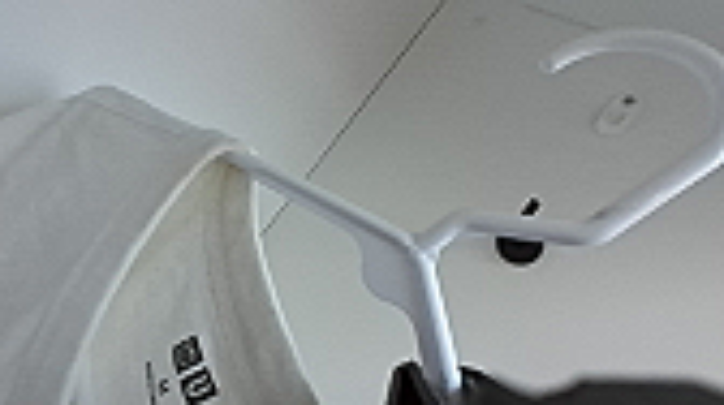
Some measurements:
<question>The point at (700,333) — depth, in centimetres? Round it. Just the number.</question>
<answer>30</answer>
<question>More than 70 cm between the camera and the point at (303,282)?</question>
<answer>nope</answer>
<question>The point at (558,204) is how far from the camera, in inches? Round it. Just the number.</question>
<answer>14</answer>
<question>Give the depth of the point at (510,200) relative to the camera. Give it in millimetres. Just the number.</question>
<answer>385</answer>
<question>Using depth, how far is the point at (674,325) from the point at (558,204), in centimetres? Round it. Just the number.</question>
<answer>13</answer>
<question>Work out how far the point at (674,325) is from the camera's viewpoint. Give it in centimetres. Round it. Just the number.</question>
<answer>31</answer>
